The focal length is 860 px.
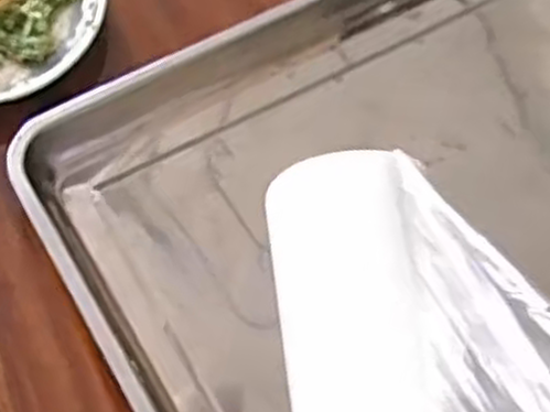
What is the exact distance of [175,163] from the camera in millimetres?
634

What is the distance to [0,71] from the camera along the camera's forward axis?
631mm

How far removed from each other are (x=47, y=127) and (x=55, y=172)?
0.106ft

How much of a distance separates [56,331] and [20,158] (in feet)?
0.39

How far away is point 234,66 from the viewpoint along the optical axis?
0.65 m

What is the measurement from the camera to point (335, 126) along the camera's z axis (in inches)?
26.06

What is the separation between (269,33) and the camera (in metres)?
0.65

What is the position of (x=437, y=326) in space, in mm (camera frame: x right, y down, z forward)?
(54, 41, 322)

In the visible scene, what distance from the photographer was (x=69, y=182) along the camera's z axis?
23.37 inches

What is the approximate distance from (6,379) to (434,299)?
0.33 meters

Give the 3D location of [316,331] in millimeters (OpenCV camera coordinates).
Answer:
(14, 48, 349)

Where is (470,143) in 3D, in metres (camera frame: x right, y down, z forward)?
(0.136, -0.046, 0.668)

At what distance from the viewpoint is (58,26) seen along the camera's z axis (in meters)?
0.64

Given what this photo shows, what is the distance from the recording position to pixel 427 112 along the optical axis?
670 mm

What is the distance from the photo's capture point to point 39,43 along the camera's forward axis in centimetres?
63.2
